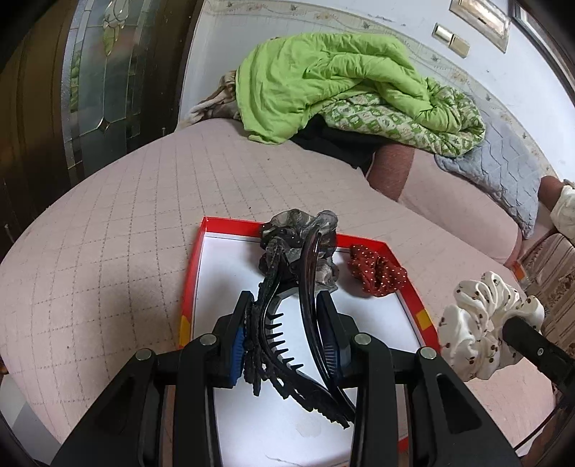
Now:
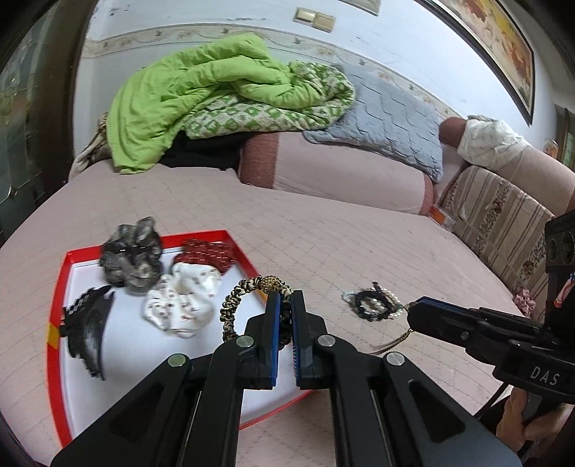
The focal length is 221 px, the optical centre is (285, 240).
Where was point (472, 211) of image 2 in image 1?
[547, 278]
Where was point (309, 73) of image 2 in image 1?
[449, 97]
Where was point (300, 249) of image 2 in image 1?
[431, 278]
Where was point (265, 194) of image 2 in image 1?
[394, 207]
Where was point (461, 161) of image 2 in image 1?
[550, 225]
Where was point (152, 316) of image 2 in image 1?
hidden
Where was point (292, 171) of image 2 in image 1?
[419, 190]
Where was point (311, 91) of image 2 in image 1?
[450, 117]
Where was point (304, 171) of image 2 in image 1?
[429, 195]
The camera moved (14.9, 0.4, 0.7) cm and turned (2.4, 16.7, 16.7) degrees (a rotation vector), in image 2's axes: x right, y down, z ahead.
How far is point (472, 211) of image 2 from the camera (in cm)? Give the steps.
In image 1: (547, 278)
Lens distortion: too large to triangulate
Depth ~ 66.1 cm
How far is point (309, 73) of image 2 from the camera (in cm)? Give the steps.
In image 1: (449, 97)
Lens distortion: too large to triangulate
Depth ~ 57.4 cm
